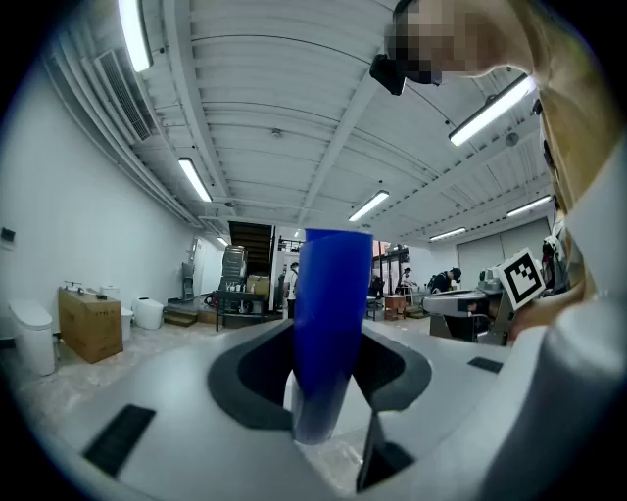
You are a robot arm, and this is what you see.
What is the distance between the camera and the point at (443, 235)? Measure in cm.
361.5 cm.
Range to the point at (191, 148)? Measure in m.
1.541 m.
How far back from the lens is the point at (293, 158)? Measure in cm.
198.3 cm.
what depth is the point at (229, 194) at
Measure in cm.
271.0 cm.
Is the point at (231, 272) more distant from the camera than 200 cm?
Yep.
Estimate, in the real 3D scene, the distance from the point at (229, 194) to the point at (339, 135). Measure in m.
2.413 m.
